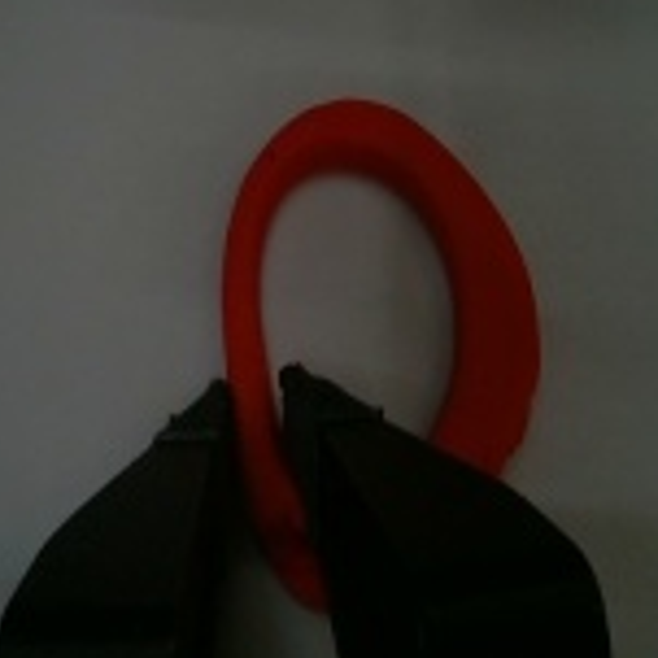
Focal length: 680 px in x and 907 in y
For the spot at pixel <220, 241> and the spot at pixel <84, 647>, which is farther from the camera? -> The spot at pixel <220, 241>.
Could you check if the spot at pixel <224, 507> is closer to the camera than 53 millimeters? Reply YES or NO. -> NO.
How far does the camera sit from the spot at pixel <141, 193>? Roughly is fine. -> 153 millimeters.
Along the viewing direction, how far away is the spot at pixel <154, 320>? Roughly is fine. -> 146 millimeters.
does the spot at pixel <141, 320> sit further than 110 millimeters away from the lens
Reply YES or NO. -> YES.
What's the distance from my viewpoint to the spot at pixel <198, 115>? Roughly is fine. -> 160 millimeters.
